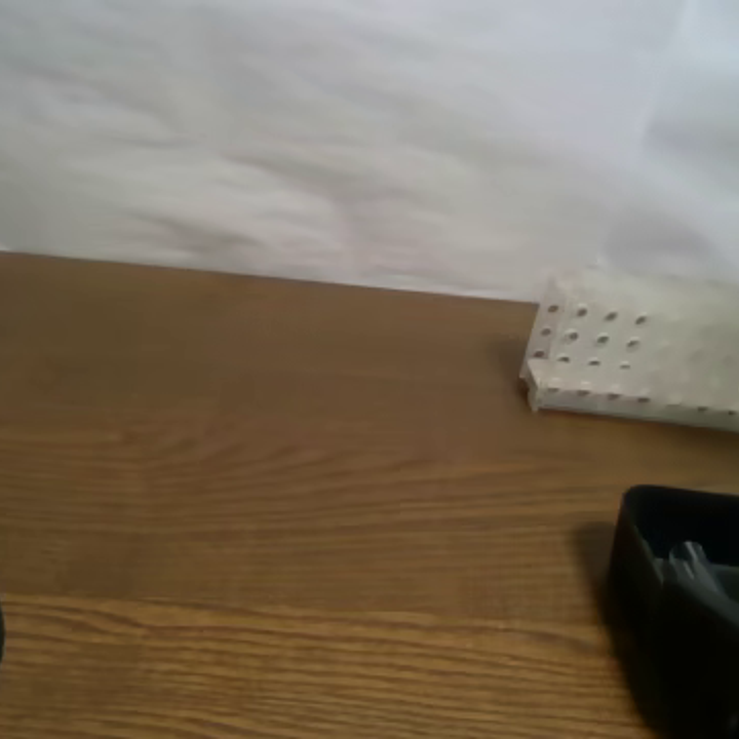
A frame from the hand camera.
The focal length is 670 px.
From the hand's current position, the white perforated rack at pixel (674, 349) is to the right.
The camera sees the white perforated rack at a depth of 46.6 cm.
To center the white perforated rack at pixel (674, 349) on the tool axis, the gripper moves 23.8 cm to the right and 11.8 cm down.
